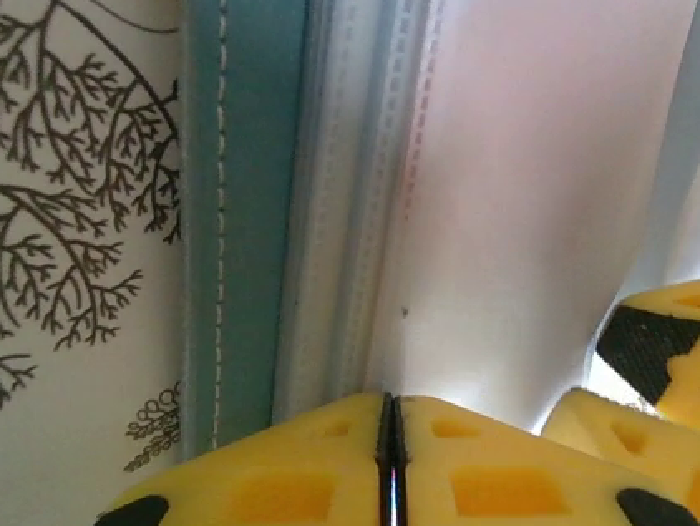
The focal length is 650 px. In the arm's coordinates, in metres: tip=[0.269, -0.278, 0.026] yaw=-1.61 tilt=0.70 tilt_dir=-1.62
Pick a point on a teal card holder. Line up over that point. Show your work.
Teal card holder: pixel (234, 37)
Spot straight below the gripper: (341, 377)
Error right in the image ≈ -0.015 m
Error up in the image ≈ 0.057 m
Image right, in the arm's axes = (cos(yaw), sin(yaw)) = (cos(-1.61), sin(-1.61)) = (-0.039, -0.999)
Image up, in the arm's axes = (-sin(yaw), cos(yaw)) = (0.999, -0.039)
Move = error right × image right + error up × image up = -0.015 × (-0.039, -0.999) + 0.057 × (0.999, -0.039) = (0.058, 0.013) m
Target = tip + move = (0.269, -0.278) + (0.058, 0.013) = (0.327, -0.265) m
Length of the move = √(0.058² + 0.013²) = 0.059 m
Lined up to begin with (within 0.02 m)? 0.059 ≥ 0.02, so no
